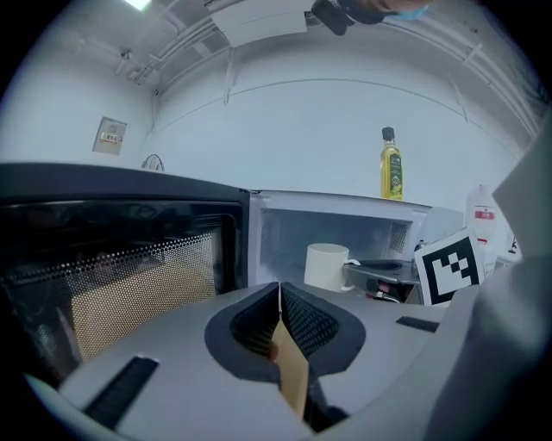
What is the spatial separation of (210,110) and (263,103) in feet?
2.070

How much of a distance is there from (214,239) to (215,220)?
0.087 ft

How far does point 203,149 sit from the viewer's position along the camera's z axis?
1.107 meters

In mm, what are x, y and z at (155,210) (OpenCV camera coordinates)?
(-96, -7, 81)

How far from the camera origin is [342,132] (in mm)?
775

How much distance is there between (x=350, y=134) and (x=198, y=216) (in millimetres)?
1070

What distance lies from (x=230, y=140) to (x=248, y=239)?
3.758 ft

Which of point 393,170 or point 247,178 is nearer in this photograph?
point 393,170

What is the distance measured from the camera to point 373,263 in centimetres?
19.6

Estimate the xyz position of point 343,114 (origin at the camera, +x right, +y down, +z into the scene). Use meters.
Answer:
(0.504, -0.799, 0.756)

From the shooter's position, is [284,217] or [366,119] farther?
[366,119]

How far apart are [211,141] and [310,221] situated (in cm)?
124.1

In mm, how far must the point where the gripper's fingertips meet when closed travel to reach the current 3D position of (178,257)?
112

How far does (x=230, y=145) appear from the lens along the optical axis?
40.11 inches

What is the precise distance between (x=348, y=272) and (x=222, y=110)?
1.603 meters

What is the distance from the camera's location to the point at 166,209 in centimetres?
8.9

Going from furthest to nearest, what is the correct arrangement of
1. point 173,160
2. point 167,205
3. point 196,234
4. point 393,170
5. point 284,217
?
point 173,160
point 284,217
point 393,170
point 196,234
point 167,205

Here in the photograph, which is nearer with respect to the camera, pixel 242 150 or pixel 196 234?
pixel 196 234

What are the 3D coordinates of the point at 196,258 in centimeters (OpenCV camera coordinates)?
(-9.6, 4.7, 13.8)

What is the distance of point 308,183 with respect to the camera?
0.873m

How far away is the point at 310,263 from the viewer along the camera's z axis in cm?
23.5

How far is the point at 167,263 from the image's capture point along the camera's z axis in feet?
0.340

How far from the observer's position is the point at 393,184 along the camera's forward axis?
0.237 m

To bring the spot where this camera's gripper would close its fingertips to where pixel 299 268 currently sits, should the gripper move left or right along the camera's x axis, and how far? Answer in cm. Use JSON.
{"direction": "right", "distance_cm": 6.1}

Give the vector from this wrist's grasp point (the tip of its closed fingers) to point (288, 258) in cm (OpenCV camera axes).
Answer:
(3.2, 8.1, 32.5)

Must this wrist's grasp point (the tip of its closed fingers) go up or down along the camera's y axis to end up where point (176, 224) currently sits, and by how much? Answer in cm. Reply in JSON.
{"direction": "up", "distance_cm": 4.9}

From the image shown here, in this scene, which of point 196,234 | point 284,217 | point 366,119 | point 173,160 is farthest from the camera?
point 173,160
